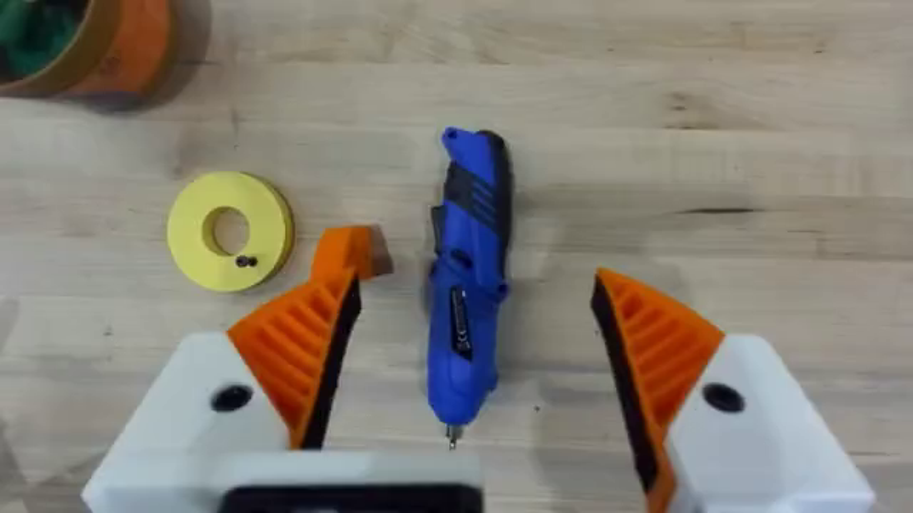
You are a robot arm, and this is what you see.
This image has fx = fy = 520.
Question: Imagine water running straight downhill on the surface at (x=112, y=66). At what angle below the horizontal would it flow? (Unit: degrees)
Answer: approximately 86 degrees

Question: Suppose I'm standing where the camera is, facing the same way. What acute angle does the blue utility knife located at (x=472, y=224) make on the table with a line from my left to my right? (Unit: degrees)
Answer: approximately 88 degrees

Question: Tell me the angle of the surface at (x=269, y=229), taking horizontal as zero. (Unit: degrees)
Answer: approximately 1 degree

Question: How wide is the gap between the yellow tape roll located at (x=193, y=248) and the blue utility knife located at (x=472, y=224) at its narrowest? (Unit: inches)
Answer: approximately 4 inches

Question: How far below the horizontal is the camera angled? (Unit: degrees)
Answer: approximately 85 degrees

